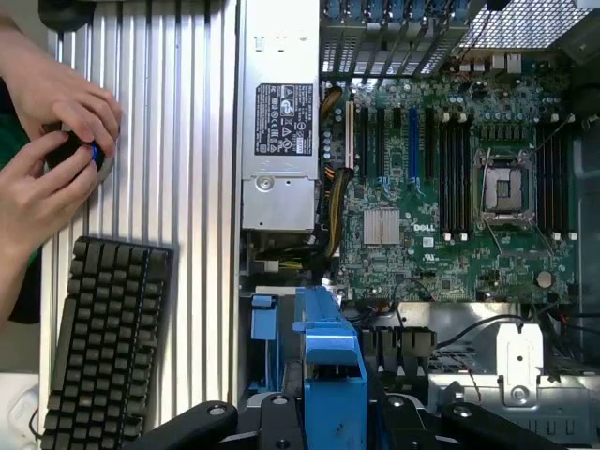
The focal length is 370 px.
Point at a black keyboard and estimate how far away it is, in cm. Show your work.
Location: (102, 347)
Endpoints: (58, 341), (154, 358)
Apparent size = √((154 - 58)² + (358 - 341)²) = 97 px
True size ≈ 11.9 cm
Depth = focal length · true size / apparent size = 370 · 11.9 / 97 = 45.4 cm
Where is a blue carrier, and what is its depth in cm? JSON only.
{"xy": [327, 361], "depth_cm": 10.8}
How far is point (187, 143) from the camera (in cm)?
49.2
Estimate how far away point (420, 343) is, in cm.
38.2
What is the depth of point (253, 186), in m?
0.32
